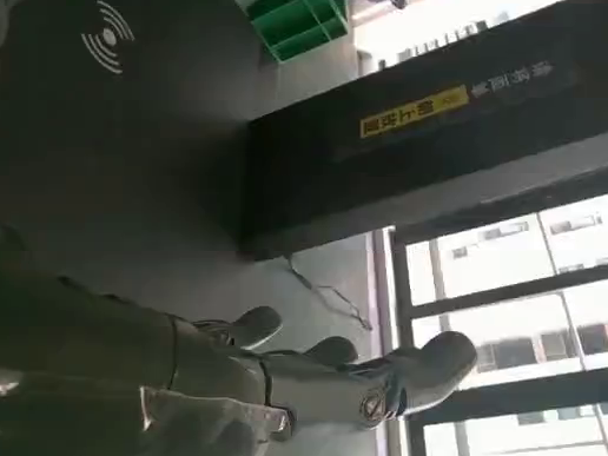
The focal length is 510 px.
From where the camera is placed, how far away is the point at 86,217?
0.305 meters

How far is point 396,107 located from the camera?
0.427 m

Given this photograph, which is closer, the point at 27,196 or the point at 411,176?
the point at 27,196

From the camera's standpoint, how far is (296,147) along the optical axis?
18.52 inches

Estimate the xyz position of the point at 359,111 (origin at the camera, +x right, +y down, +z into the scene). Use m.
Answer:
(0.050, -0.103, 0.447)

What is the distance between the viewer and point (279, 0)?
0.616 metres

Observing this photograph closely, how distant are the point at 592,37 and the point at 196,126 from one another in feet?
1.062

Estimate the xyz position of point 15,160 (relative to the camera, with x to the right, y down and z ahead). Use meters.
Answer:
(-0.145, -0.034, 0.266)

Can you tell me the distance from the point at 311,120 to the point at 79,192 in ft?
0.769

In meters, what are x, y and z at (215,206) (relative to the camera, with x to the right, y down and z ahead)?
(-0.076, -0.019, 0.449)

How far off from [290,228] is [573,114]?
0.232 m

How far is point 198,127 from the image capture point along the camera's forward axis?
450 mm

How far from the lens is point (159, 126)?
393 millimetres

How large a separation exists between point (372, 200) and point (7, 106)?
0.243 metres

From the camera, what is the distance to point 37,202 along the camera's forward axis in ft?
0.897

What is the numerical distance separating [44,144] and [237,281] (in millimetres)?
218

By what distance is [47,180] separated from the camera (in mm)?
283

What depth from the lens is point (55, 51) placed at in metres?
0.305

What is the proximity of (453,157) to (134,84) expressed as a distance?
0.238 meters
